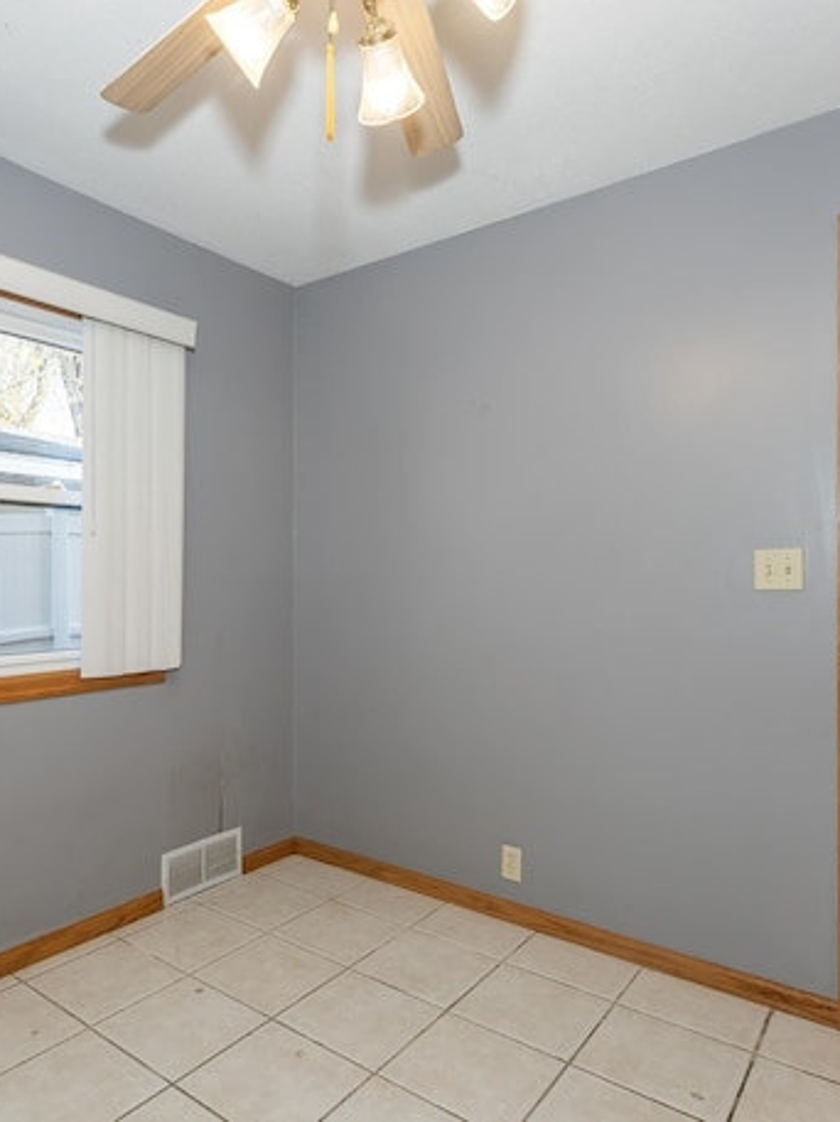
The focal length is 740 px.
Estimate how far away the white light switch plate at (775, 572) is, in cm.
215.0
